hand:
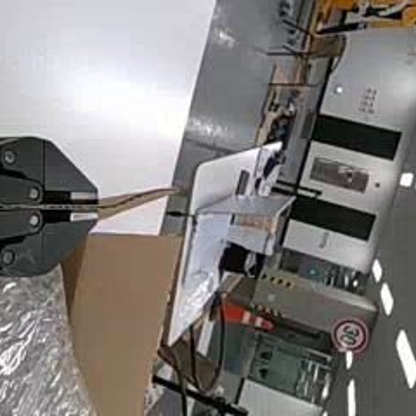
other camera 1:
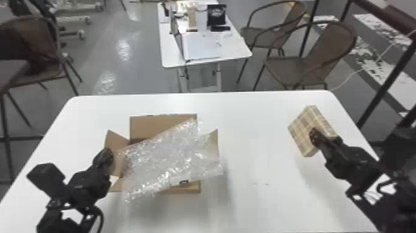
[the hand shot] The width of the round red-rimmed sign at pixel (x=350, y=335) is 0.5 meters.
